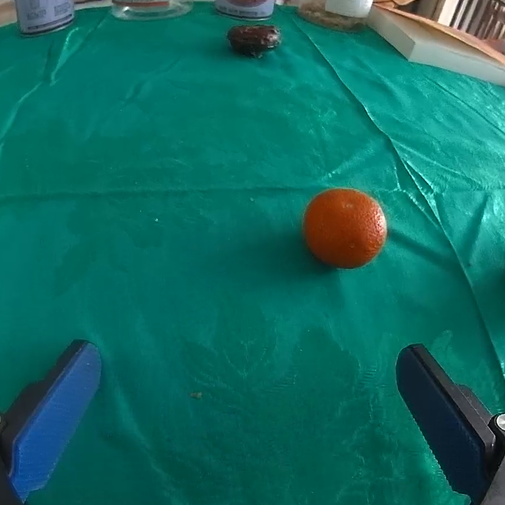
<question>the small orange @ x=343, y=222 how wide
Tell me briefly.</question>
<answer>Around 33 mm, I'd say.</answer>
